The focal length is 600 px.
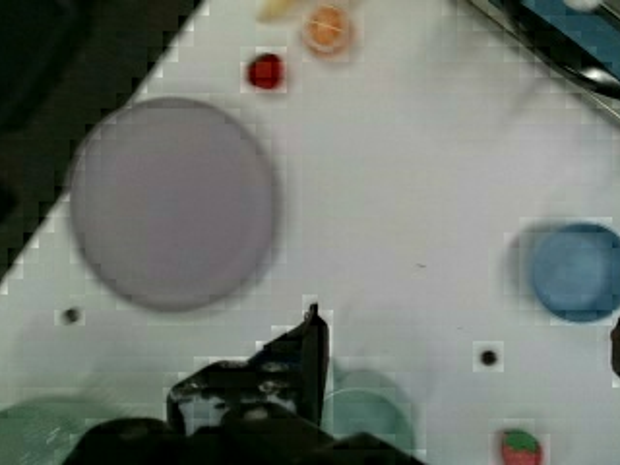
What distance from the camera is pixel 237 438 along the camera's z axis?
9.8 centimetres

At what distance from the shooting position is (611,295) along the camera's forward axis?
0.58 m

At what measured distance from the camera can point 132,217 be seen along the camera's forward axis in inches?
23.54

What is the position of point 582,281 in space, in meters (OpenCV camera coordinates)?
(0.272, 0.049, 0.582)

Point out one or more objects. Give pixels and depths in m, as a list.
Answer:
- blue bowl (580, 270): 0.583 m
- white table (415, 175): 0.600 m
- green cup (367, 407): 0.590 m

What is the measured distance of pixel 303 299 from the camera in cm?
59.6

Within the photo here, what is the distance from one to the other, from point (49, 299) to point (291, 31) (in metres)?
0.35

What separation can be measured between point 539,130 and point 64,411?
0.55 metres

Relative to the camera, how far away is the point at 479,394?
1.945ft

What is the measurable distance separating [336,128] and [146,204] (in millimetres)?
201

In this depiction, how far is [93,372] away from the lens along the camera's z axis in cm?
59.0

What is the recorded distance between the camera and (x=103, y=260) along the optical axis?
1.948 ft

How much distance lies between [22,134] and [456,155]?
3.666 feet

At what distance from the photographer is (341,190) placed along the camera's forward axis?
1.958ft

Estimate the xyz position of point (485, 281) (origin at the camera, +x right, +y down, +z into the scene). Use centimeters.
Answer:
(17.8, 5.0, 59.8)
